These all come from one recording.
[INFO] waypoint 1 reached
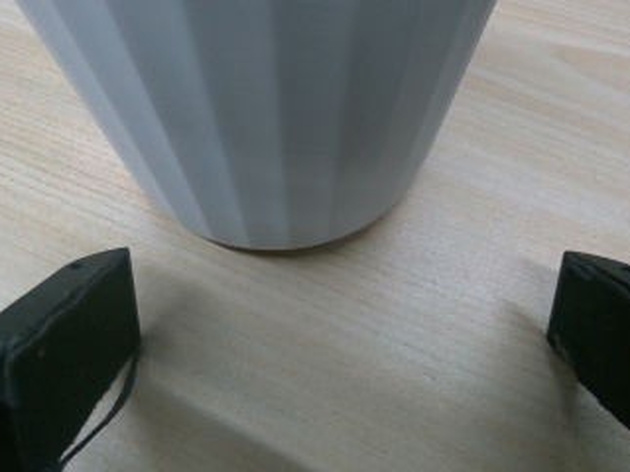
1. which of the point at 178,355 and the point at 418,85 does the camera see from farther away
point at 178,355
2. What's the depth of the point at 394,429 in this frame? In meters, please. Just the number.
0.093
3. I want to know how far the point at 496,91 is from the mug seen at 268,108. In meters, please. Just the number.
0.103
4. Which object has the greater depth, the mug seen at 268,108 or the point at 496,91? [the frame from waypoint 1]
point at 496,91
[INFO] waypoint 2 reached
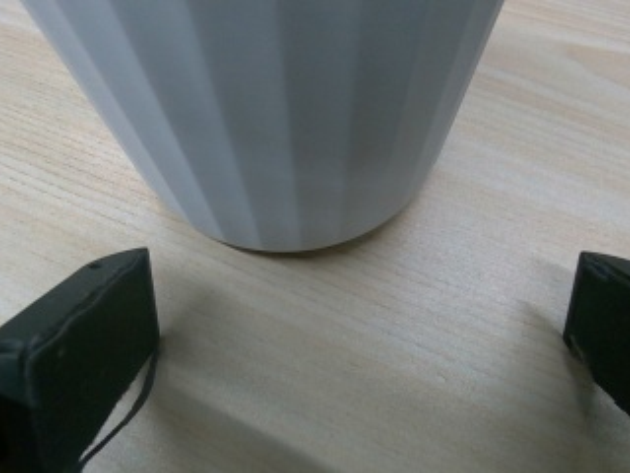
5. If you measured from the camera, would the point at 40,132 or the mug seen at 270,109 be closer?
mug seen at 270,109
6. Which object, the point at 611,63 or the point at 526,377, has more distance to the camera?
point at 611,63
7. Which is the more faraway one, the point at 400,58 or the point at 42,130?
point at 42,130
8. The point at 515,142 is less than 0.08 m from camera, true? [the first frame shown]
No
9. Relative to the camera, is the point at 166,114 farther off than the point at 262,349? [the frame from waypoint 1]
No
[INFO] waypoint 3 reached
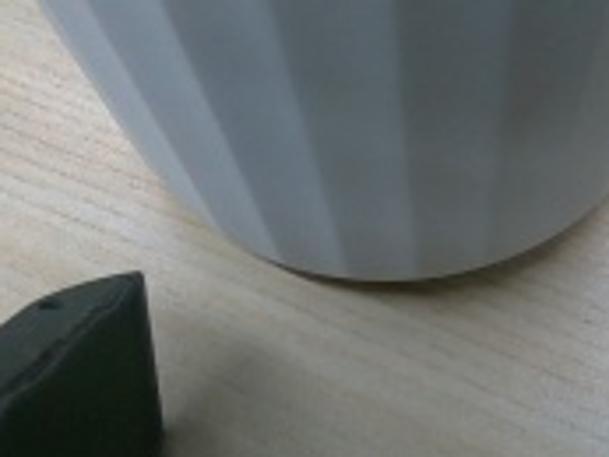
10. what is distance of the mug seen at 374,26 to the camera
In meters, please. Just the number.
0.062
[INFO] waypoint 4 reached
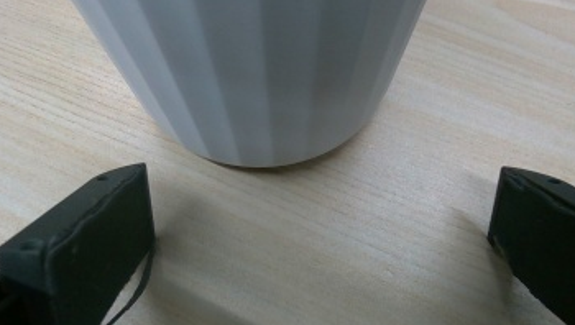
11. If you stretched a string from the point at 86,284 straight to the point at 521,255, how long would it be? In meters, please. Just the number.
0.087
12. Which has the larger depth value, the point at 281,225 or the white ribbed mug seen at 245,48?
point at 281,225
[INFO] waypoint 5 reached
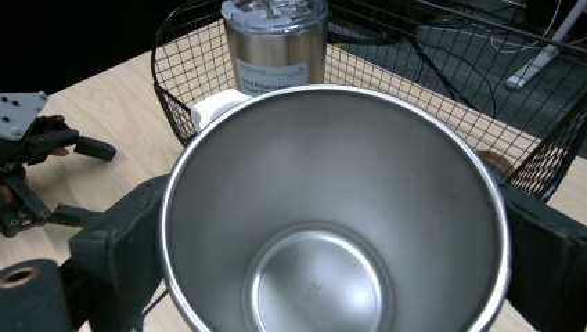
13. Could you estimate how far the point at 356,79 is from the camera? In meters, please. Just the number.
0.472
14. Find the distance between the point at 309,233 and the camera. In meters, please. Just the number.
0.111
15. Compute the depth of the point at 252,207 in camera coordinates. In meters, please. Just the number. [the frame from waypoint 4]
0.107
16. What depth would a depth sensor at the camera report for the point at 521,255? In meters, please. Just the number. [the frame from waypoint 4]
0.078
